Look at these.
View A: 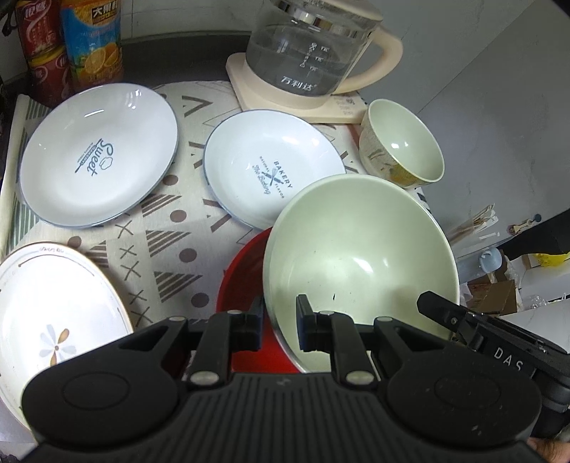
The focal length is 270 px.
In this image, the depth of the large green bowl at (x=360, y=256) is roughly 22.1 cm.
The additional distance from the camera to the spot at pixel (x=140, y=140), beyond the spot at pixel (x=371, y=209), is 7.7 cm.
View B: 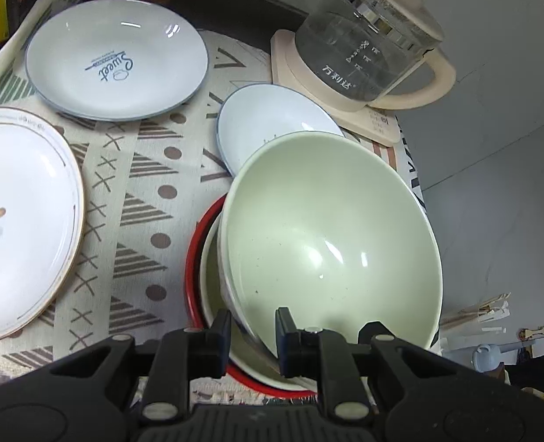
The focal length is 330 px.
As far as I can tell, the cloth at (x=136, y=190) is 28.3 cm from the camera.
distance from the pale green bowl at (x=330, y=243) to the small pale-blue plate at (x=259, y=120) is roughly 20.7 cm
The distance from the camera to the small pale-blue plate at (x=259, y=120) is 37.6 cm.
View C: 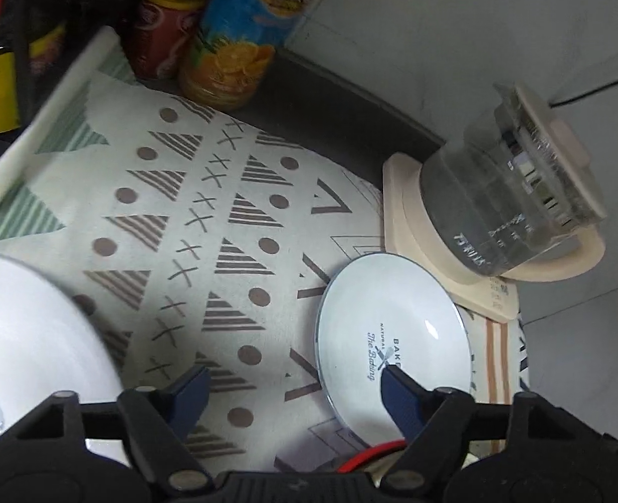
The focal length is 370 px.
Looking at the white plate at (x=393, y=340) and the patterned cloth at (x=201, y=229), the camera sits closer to the patterned cloth.
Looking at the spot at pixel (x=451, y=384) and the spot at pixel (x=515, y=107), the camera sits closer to the spot at pixel (x=515, y=107).
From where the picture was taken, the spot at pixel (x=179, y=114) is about 31.4 cm away.
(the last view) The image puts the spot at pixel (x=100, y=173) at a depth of 25.8 cm.
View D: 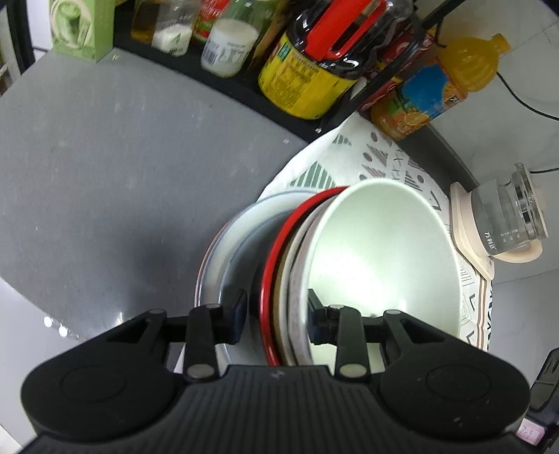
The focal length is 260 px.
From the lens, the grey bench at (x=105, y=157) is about 20.7 cm away.
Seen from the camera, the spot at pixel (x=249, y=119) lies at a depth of 29.1 cm.
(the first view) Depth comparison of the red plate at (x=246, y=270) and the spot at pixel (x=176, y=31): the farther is the spot at pixel (x=176, y=31).
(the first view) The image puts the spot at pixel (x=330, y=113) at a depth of 37.6 cm.
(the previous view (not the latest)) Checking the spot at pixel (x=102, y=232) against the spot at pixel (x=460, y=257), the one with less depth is the spot at pixel (x=102, y=232).
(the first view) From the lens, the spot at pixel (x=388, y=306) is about 21.0 cm away.
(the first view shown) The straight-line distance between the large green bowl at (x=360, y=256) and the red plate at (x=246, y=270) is 9.7 cm.
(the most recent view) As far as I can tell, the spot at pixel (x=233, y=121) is 28.0 cm from the camera.
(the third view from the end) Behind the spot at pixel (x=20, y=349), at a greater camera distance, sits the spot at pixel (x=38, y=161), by 4.3 cm.
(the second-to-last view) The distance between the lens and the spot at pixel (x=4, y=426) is 14.9 cm.
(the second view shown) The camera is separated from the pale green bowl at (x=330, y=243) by 22.8 cm.
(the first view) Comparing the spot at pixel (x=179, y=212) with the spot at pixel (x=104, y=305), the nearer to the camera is the spot at pixel (x=104, y=305).
